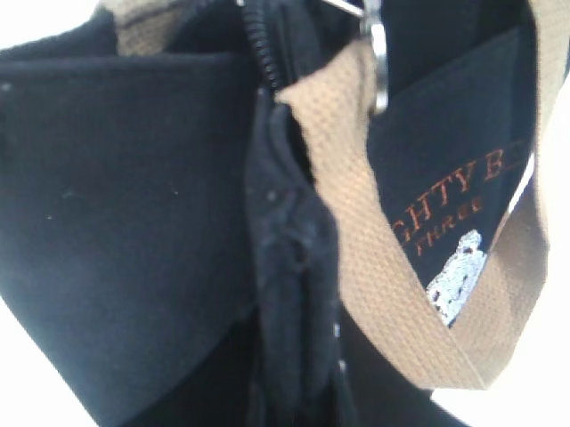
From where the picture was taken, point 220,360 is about 3.2 in away.
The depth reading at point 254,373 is 3.0 in.
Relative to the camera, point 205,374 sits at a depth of 3.0 in.
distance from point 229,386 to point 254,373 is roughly 0.2 in
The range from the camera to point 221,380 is 2.9 in.
